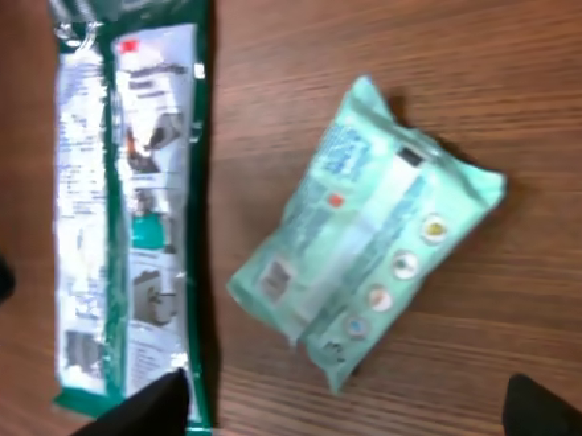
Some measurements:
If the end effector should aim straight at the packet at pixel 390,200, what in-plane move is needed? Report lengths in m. Right 0.018 meters and up 0.011 meters
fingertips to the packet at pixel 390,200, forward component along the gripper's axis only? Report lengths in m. Roughly 0.097 meters
